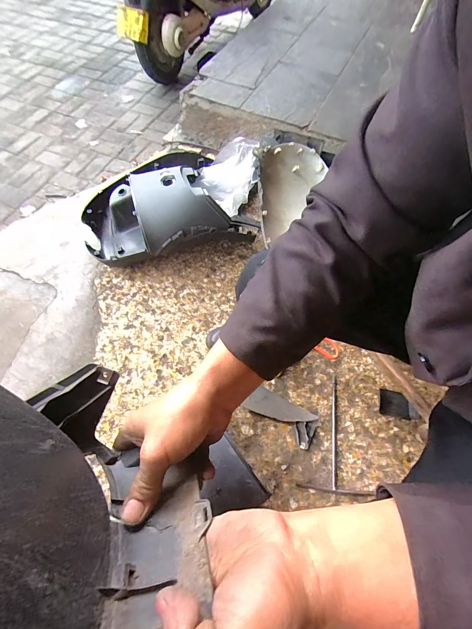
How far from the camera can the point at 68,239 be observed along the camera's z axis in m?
1.053

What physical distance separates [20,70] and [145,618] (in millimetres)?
2772

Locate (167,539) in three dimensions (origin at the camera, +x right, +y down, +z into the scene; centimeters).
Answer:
(-5.2, 17.0, 20.2)

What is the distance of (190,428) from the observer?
0.724 ft

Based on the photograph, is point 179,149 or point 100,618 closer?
point 100,618

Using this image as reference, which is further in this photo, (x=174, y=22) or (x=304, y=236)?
(x=174, y=22)

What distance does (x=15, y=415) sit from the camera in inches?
8.12

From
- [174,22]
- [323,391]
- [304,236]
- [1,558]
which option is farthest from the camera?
[174,22]

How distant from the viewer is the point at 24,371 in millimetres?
781

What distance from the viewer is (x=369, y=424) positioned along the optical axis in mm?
711

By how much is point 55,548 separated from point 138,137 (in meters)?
1.872

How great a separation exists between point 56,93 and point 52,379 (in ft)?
6.308

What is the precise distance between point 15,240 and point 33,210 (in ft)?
0.816

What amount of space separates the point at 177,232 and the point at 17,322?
61.6 centimetres

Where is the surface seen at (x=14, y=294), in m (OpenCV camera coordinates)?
(-0.787, -0.072, 0.951)

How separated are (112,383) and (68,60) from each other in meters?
2.708

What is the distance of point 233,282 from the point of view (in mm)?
906

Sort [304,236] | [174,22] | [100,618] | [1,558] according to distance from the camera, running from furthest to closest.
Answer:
[174,22] > [304,236] > [100,618] > [1,558]

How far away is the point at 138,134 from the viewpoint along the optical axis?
156.3 centimetres

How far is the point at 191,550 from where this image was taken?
189 mm

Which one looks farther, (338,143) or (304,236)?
(338,143)

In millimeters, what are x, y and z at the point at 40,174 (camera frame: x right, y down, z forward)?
(-978, -700, 1337)

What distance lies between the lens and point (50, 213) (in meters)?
1.248
